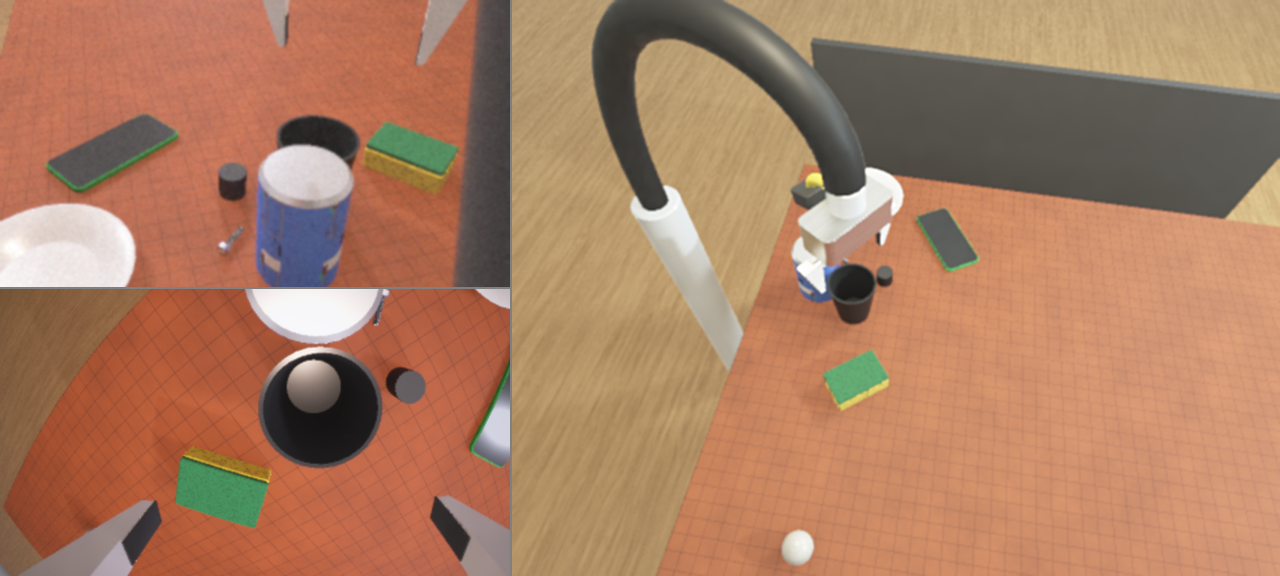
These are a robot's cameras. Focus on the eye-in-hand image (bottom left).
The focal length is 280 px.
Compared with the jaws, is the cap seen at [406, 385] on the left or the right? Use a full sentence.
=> In the photo, the cap seen at [406, 385] is found to the right of the gripper.
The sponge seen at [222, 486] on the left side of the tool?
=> yep
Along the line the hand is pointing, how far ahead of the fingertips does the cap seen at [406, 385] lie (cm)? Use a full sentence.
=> The along-axis distance from the fingertips to the cap seen at [406, 385] works out to 13.6 centimeters.
